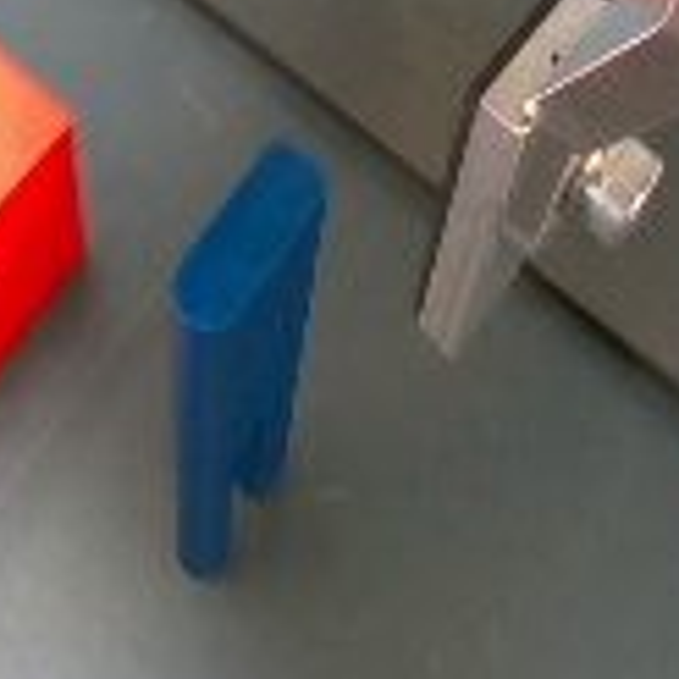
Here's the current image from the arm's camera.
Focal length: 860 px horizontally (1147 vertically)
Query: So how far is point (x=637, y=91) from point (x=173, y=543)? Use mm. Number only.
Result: 176
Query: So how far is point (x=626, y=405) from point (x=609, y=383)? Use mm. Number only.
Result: 7
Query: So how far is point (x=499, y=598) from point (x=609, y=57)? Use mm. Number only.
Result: 171
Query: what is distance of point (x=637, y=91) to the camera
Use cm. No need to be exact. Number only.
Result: 11
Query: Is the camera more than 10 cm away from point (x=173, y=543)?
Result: Yes.
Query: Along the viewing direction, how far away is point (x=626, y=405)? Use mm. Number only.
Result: 289
